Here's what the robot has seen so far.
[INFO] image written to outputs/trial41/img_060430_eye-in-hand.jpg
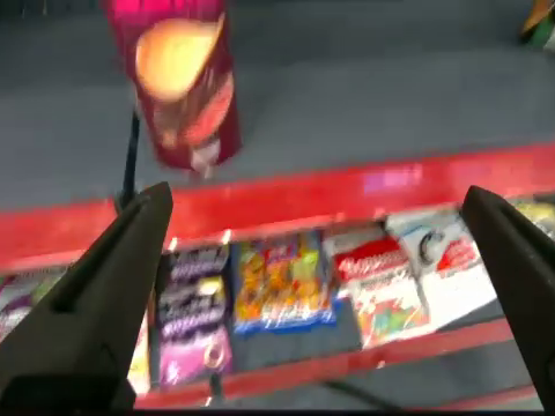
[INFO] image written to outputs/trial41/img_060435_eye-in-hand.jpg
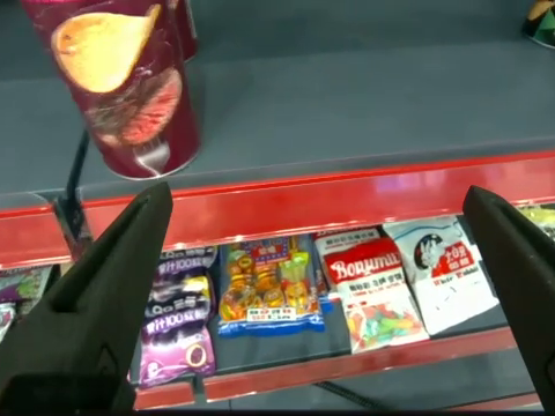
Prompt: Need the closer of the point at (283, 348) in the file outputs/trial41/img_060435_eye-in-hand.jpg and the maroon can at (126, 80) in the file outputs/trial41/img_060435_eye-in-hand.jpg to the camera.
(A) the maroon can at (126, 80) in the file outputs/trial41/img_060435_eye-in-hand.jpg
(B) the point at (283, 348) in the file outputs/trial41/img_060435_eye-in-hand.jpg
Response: A

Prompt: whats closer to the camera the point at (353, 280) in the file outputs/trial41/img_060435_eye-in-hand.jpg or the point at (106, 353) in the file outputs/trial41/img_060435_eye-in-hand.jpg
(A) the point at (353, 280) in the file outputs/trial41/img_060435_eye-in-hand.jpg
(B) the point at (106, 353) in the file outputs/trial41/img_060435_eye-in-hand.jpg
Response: B

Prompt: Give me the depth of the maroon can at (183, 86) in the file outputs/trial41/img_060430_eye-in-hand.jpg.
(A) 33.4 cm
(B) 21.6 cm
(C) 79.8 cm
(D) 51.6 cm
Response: B

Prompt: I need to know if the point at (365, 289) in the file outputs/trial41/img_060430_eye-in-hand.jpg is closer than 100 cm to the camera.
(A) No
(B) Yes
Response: B

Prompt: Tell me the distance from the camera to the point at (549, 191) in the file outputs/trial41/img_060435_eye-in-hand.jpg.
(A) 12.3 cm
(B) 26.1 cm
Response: B

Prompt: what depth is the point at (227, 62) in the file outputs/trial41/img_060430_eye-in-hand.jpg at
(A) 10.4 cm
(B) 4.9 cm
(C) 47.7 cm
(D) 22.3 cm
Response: D

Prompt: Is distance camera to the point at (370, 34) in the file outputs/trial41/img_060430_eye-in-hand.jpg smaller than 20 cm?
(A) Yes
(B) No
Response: B

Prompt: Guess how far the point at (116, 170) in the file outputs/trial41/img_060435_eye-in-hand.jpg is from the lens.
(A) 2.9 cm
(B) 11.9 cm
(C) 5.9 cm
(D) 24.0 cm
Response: D

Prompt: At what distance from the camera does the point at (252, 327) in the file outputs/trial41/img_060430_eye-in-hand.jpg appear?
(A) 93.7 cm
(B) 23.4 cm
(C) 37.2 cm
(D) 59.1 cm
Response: D

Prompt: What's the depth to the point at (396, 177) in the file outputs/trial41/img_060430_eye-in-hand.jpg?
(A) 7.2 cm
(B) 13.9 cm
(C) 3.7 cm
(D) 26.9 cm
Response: D

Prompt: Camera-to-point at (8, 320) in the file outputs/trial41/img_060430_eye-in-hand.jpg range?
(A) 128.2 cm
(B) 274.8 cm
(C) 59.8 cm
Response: C

